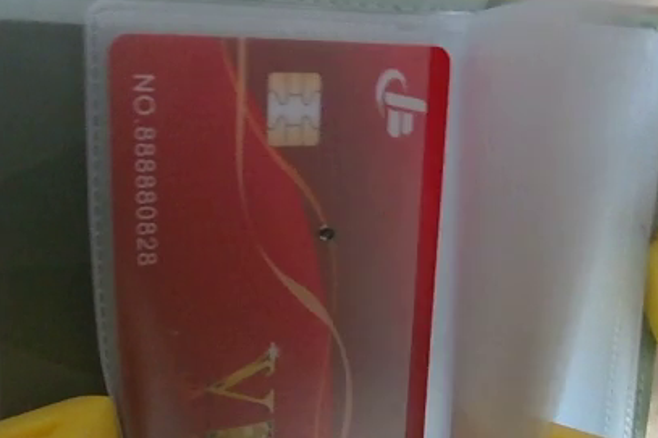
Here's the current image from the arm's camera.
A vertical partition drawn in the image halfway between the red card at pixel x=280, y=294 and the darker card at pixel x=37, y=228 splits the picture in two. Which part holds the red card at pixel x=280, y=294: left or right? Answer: right
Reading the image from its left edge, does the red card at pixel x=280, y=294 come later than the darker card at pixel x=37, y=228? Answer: yes
